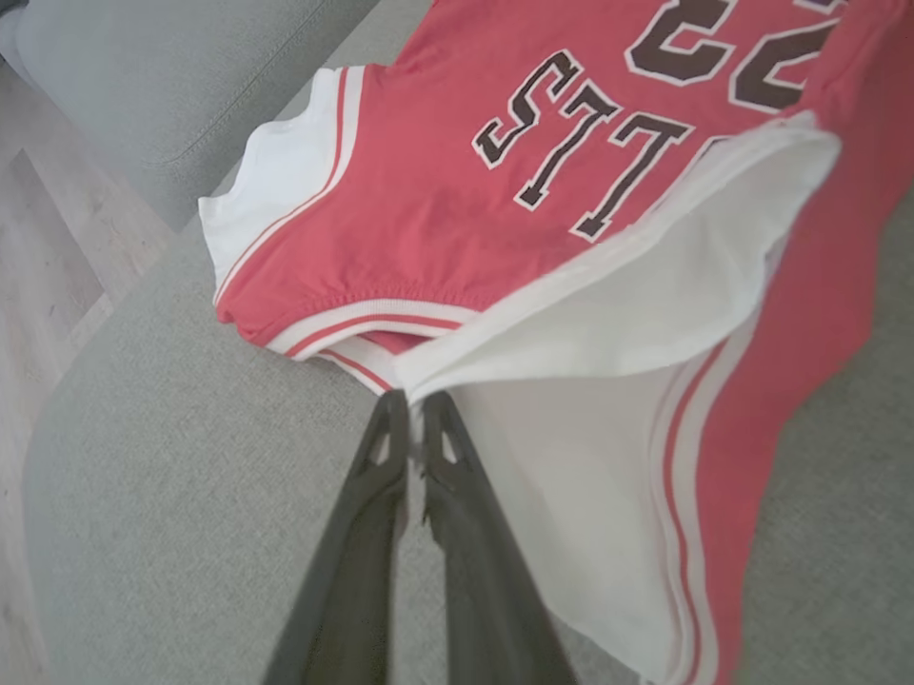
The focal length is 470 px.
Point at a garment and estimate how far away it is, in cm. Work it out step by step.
Location: (493, 155)
Endpoints: (204, 225), (864, 65)
Size in the image = √((864 - 204)² + (225 - 65)²) = 679 px
True size ≈ 32.8 cm
Depth = focal length · true size / size in the image = 470 · 32.8 / 679 = 22.7 cm
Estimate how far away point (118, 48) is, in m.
0.57
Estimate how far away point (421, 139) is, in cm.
23.3
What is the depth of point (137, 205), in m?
1.15
